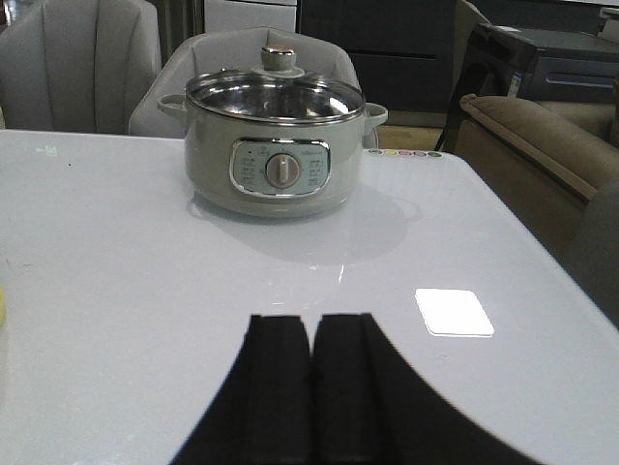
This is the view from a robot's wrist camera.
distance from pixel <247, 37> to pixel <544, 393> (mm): 855
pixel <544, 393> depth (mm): 412
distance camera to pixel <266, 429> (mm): 79
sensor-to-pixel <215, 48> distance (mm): 979
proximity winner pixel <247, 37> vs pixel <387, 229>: pixel <387, 229>
